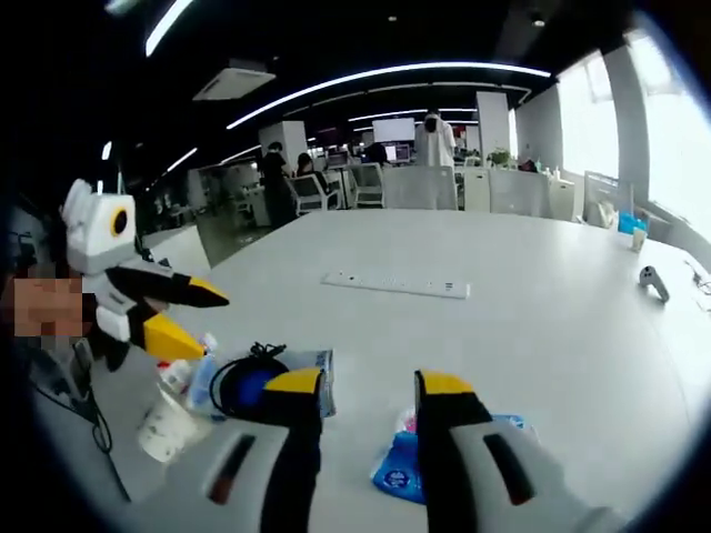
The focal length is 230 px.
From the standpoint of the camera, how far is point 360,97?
432.7cm

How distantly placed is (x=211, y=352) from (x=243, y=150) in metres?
6.160

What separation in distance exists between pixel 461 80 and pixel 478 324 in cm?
519.5

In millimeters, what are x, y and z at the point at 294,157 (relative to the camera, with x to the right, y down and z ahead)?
(-1641, -2634, 4810)

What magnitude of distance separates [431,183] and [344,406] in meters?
1.349

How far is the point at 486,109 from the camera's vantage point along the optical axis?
374.4 cm

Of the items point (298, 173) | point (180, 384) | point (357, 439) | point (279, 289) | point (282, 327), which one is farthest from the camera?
point (298, 173)

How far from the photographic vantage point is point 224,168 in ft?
14.865

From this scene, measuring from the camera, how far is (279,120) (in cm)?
454.1

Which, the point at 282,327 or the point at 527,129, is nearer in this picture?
the point at 282,327

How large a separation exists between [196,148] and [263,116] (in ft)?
6.011

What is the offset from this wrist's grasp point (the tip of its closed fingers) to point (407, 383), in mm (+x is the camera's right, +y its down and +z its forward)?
(38, 80, 124)

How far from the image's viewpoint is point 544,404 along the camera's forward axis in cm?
17.4

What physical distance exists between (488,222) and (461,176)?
2.232 metres

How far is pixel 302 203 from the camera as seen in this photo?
9.437 feet

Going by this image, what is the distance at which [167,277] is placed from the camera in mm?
170

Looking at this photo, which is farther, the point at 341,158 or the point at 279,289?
the point at 341,158

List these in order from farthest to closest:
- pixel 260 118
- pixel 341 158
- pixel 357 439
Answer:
pixel 260 118 → pixel 341 158 → pixel 357 439

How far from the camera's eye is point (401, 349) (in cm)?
30.4

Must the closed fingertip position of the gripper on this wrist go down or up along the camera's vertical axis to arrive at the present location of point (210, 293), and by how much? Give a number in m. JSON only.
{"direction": "up", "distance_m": 0.032}

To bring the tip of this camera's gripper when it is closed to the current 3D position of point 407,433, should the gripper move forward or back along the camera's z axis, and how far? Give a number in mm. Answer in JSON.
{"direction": "forward", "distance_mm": 29}

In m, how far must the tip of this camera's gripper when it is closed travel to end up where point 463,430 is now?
0.076

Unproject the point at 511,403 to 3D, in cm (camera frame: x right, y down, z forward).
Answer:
(16.5, 15.1, 19.3)

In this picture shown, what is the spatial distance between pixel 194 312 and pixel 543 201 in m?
1.728

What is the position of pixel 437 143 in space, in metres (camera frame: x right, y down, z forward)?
(0.754, -1.329, 2.116)

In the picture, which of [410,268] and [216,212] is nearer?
[410,268]

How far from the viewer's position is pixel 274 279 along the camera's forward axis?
535 millimetres
